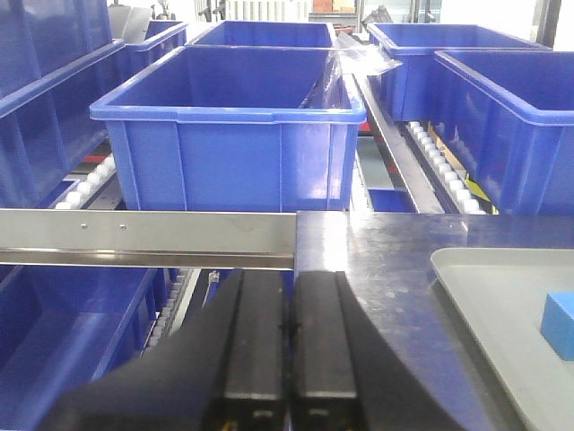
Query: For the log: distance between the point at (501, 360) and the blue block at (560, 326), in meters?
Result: Approx. 0.047 meters
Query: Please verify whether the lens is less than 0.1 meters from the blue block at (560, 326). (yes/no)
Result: No
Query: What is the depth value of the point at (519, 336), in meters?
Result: Approx. 0.342 meters
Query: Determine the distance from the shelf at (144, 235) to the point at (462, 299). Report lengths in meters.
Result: Approx. 0.416 meters
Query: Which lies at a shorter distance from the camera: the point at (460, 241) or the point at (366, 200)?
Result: The point at (460, 241)
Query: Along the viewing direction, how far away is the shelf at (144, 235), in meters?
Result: Approx. 0.620 meters
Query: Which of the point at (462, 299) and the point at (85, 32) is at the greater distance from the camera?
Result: The point at (85, 32)
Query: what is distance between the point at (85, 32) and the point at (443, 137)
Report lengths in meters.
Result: Approx. 0.703 meters
